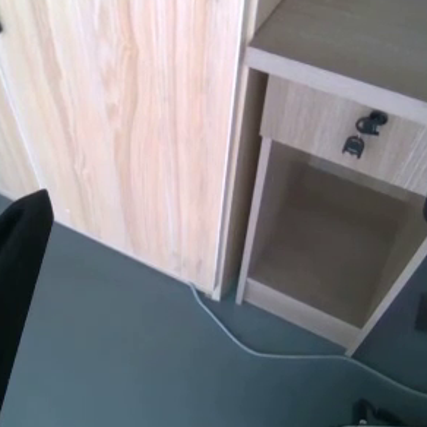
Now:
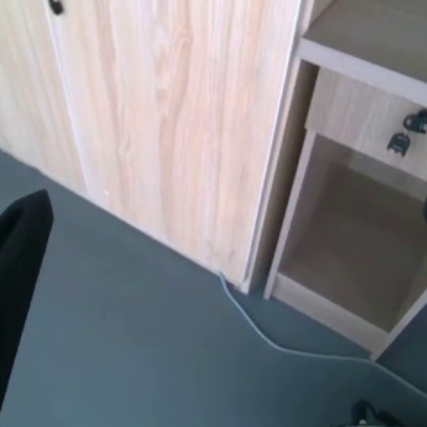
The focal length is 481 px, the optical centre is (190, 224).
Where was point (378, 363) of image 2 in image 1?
[353, 358]
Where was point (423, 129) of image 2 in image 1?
[376, 131]
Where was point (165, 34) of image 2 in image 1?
[110, 48]
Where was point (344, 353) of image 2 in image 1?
[319, 352]
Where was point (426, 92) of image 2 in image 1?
[375, 95]
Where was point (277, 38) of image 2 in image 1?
[223, 48]
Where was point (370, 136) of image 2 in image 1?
[325, 140]
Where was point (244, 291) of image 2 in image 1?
[216, 299]
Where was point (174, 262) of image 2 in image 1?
[143, 274]
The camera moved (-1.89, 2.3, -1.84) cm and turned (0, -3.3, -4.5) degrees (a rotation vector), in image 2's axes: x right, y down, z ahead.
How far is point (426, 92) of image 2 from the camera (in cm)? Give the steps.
Match in image 1: (375, 95)
Lens distortion: small
With the camera's turn undone = (375, 95) rotated by (0, 3.3, 4.5) degrees = (417, 108)
Shift in y = 108 - 92 = 16 px
Pixels from centre = 108 - 224 = -116 px
Depth = (focal length * move down - pixels from centre * move ahead) / shift = (481 * 2.3 - (-116) * (-1.84)) / 16 = (1106.3 - 213.44) / 16 = 892.86 / 16 = 55.8 cm
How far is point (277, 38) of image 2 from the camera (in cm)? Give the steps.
Match in image 1: (223, 48)
Lens distortion: small
With the camera's turn undone = (223, 48) rotated by (0, 3.3, 4.5) degrees = (265, 51)
Shift in y = 51 - 38 = 13 px
Pixels from centre = 51 - 224 = -173 px
Depth = (focal length * move down - pixels from centre * move ahead) / shift = (481 * 2.3 - (-173) * (-1.84)) / 13 = (1106.3 - 318.32) / 13 = 787.98 / 13 = 60.6 cm
